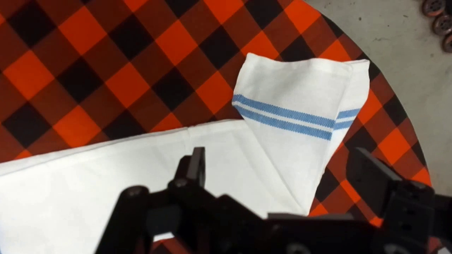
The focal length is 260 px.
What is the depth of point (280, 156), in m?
0.324
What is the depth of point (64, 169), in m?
0.314
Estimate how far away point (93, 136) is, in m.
0.322
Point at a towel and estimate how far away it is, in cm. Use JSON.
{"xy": [298, 100], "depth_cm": 30.6}
